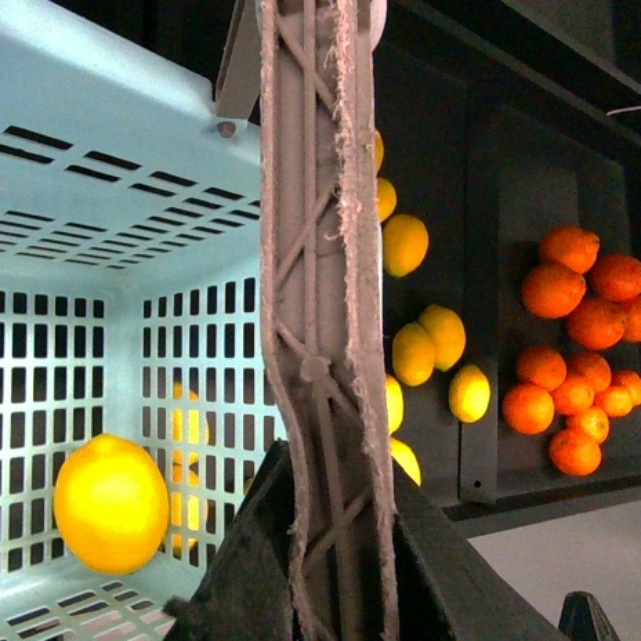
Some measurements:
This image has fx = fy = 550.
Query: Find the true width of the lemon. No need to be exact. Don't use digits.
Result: six centimetres
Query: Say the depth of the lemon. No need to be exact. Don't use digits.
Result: thirty centimetres
